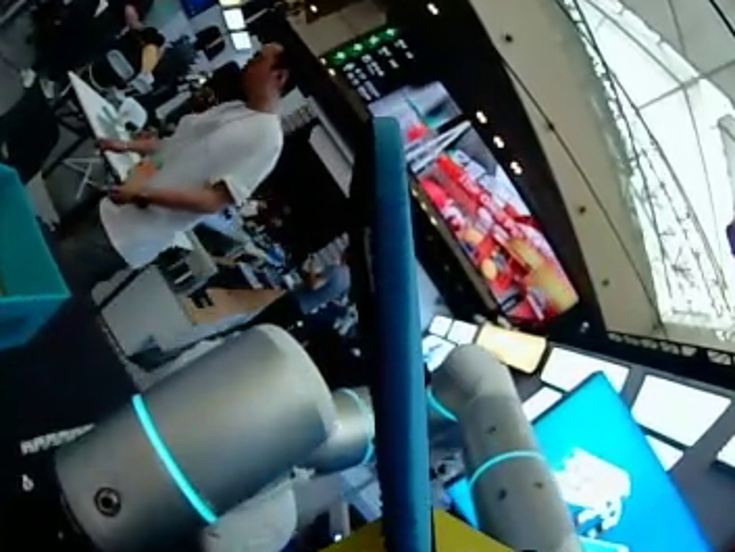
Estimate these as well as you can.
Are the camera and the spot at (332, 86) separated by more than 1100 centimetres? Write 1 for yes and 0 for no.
0
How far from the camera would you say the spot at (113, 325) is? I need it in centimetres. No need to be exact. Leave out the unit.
239
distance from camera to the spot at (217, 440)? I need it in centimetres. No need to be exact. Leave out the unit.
22
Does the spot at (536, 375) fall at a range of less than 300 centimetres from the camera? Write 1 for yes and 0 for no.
0
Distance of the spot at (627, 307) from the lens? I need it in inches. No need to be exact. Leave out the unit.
218
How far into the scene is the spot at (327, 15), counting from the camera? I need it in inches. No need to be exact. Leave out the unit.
255
